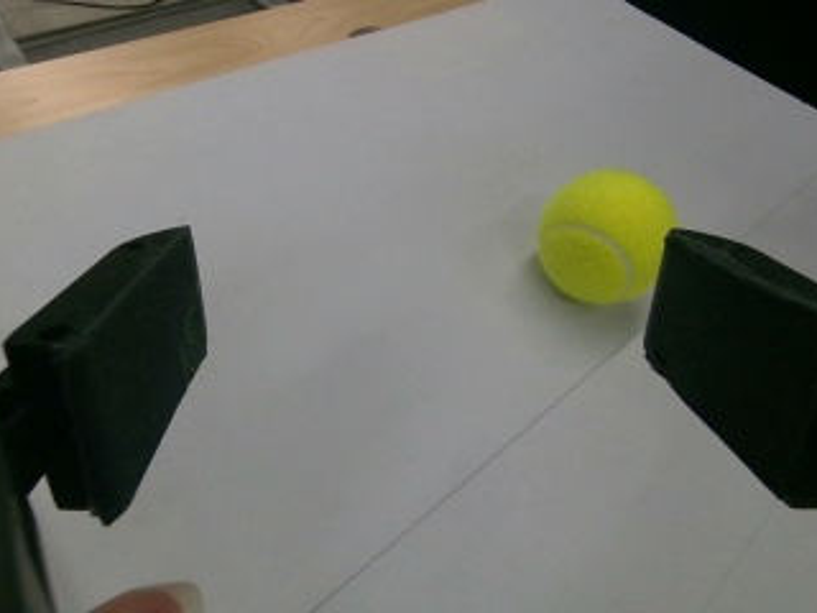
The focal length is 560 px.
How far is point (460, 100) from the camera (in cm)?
39.5
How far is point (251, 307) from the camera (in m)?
0.261
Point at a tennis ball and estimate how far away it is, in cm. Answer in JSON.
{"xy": [611, 213], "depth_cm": 25.1}
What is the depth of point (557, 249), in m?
0.267
